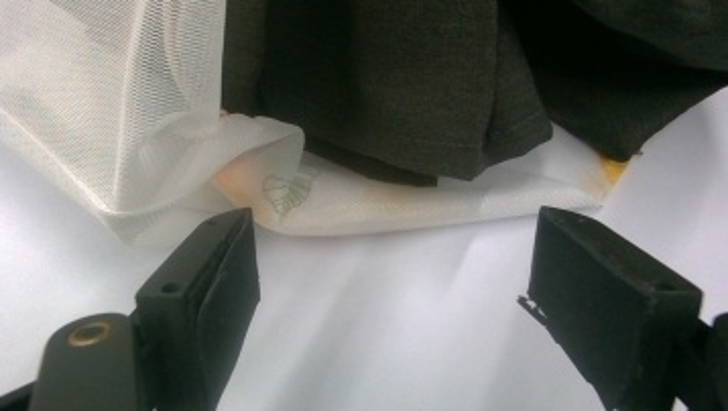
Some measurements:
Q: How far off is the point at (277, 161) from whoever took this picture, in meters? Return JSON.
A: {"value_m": 0.160}
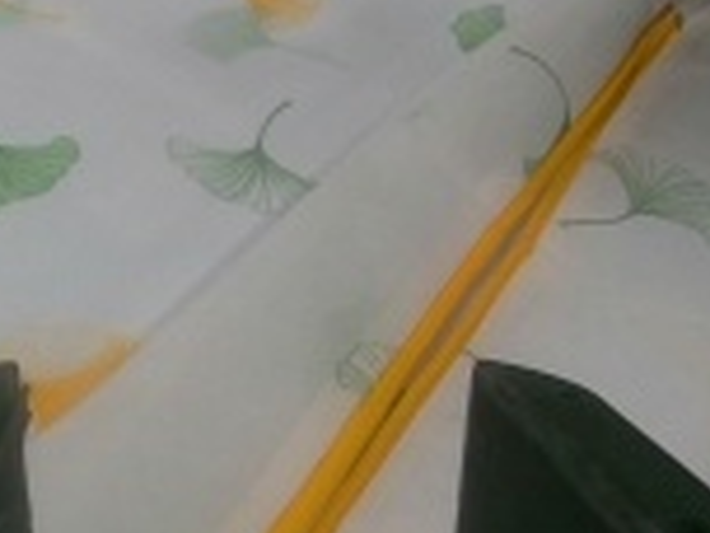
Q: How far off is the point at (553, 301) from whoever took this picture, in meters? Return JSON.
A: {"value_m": 0.301}
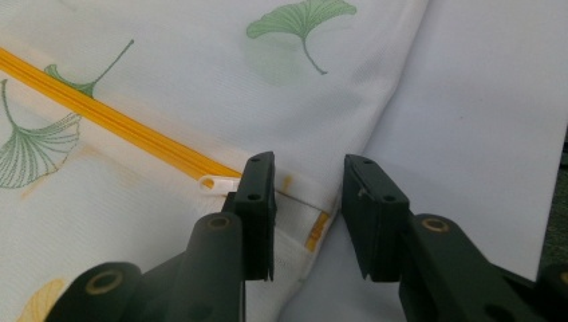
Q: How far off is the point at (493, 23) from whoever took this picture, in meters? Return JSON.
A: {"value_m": 0.145}
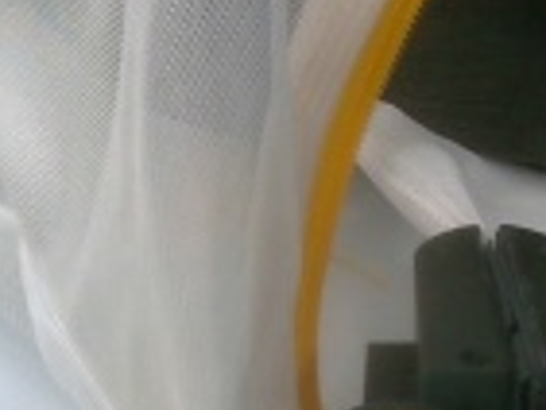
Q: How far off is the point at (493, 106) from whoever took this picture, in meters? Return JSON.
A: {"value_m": 0.166}
